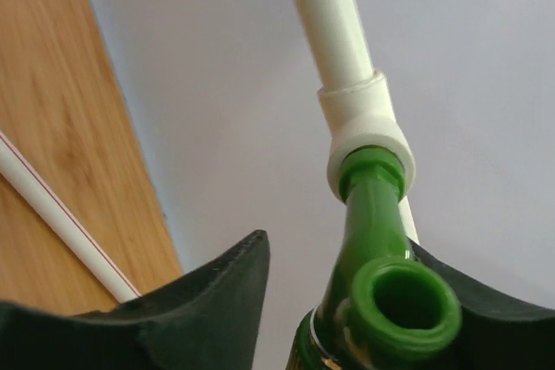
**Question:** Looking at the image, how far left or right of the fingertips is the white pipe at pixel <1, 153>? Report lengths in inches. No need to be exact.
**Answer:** left by 13

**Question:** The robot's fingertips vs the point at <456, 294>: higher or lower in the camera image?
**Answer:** higher

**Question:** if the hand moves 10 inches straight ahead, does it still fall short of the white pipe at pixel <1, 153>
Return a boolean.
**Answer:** false

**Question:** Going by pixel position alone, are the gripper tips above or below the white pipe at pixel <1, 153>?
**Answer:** below

